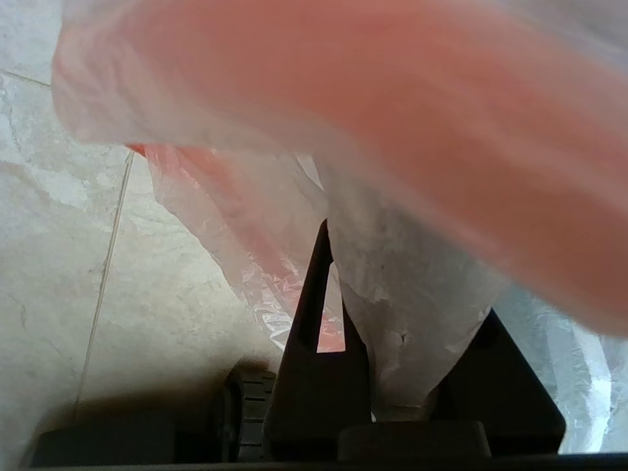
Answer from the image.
**Question:** Check whether the surface at (262, 357) lies at a greater depth than the surface at (94, 310).
**Answer:** yep

**Question:** Check whether the surface at (139, 356) lies at a greater depth than the surface at (19, 169).
**Answer:** yep

**Question:** Check whether the surface at (191, 436) lies at a greater depth than the surface at (187, 273).
**Answer:** yep

**Question:** What is the depth value of the surface at (76, 403)? Reply in plain English.
**Answer:** It's 59.5 centimeters away.

**Question:** need distance the surface at (262, 357) to the surface at (19, 169)
Reply in plain English.
**Answer:** Close to 34.9 centimeters.

**Question:** Between the surface at (94, 310) and the surface at (76, 403), what's the distance? Reply in plain English.
**Answer:** Somewhere around 20.6 centimeters.

